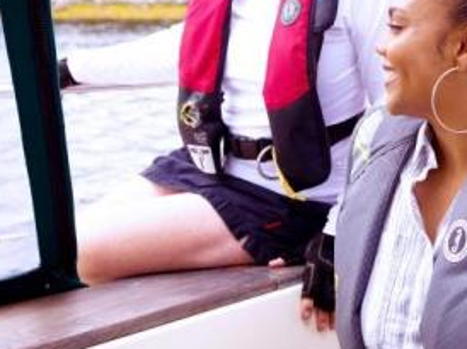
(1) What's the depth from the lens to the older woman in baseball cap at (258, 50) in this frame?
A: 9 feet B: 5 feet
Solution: A
